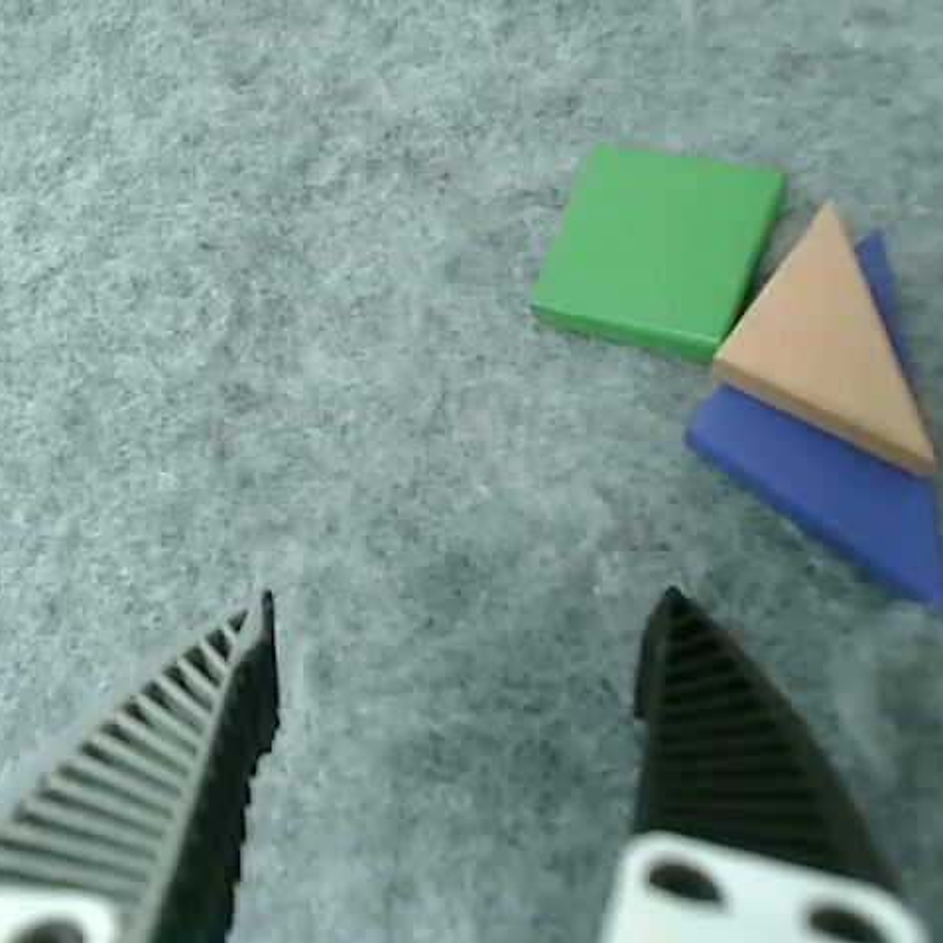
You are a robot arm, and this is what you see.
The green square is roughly 1.4 inches across.
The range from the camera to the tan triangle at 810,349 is 5.6 inches.
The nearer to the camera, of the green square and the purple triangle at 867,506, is the purple triangle.
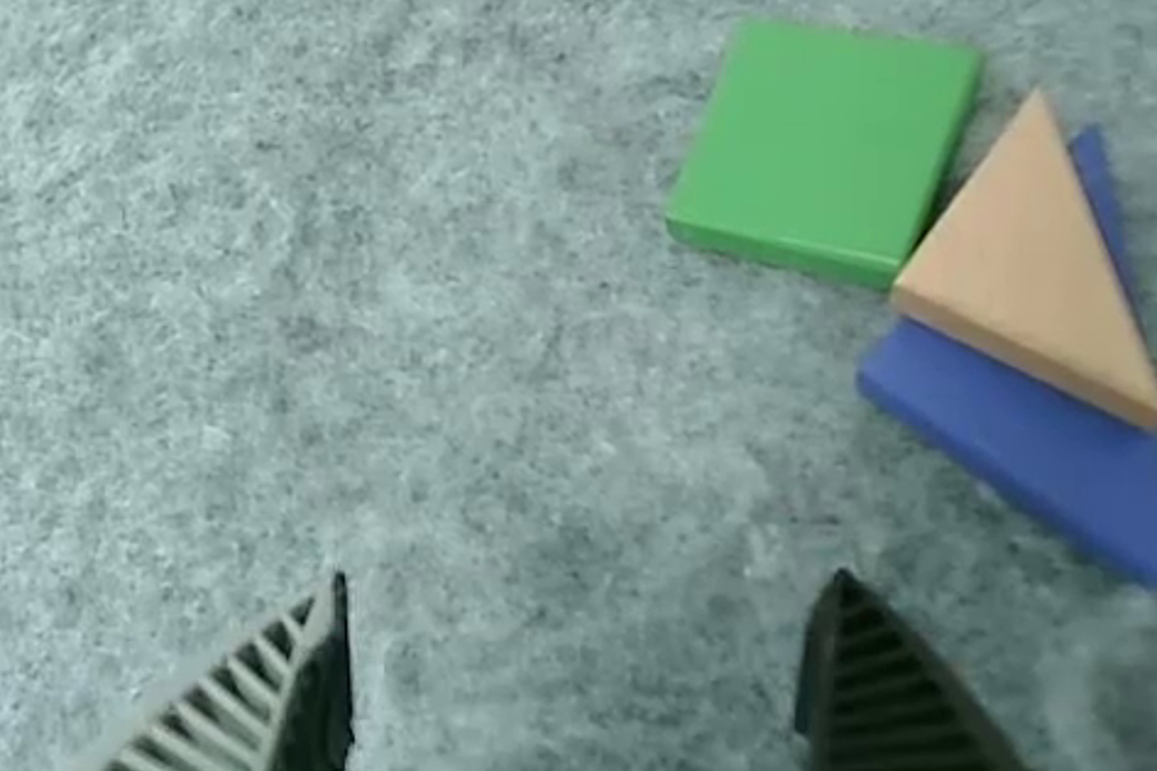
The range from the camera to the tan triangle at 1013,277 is 5.6 inches.
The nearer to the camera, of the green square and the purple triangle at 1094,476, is the purple triangle.
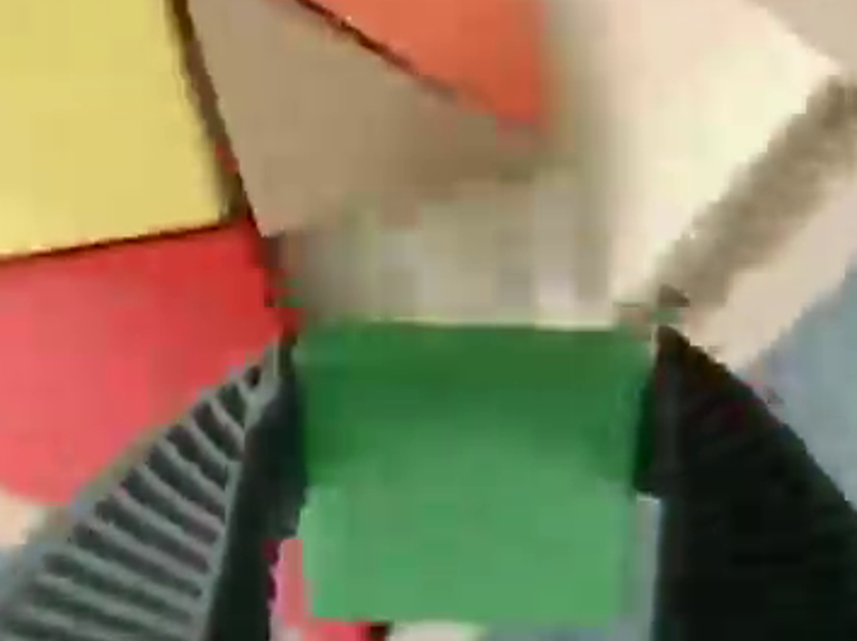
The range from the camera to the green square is 4.7 inches.
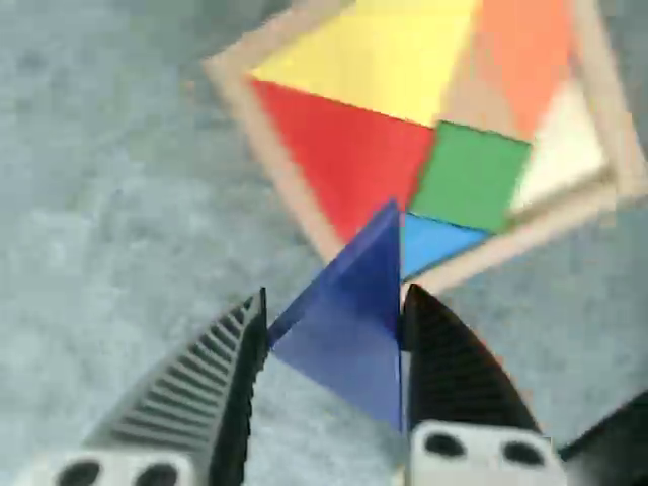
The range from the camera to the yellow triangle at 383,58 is 6.3 inches.
